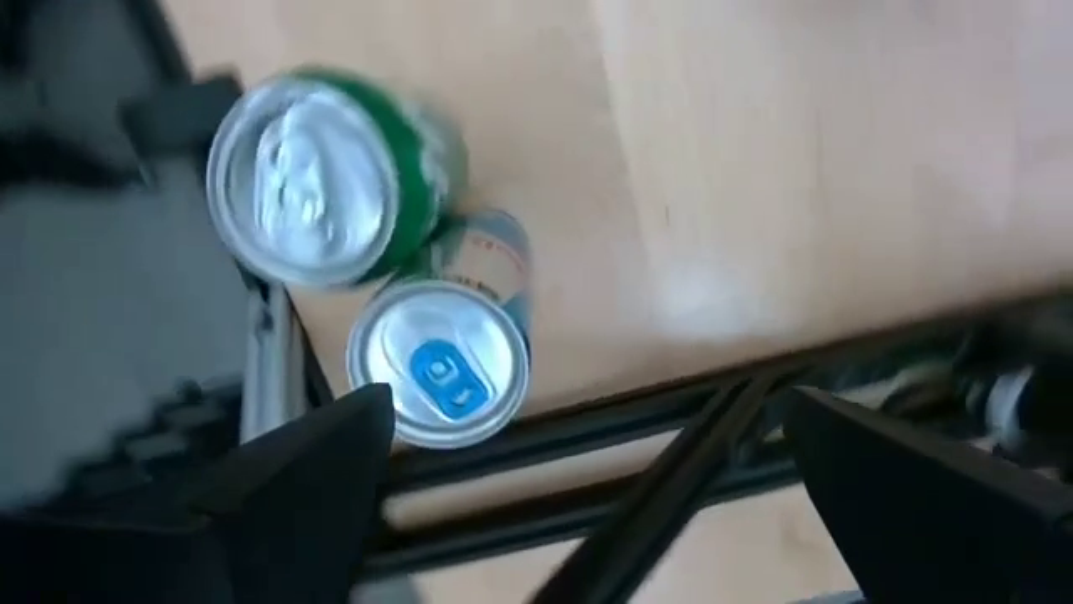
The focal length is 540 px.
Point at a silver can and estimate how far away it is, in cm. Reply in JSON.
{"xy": [438, 344], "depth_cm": 15.2}
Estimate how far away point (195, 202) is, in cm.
26.6
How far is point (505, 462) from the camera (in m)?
0.308
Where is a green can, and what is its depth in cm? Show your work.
Pixel: (337, 170)
Edges: (289, 282), (372, 84)
Span in pixels = sqrt((372 - 289)^2 + (282 - 84)^2) = 215 px
True span: about 6.0 cm
Depth = focal length * true span / span in pixels = 540 * 6.0 / 215 = 15.1 cm
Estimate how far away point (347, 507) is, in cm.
8.8
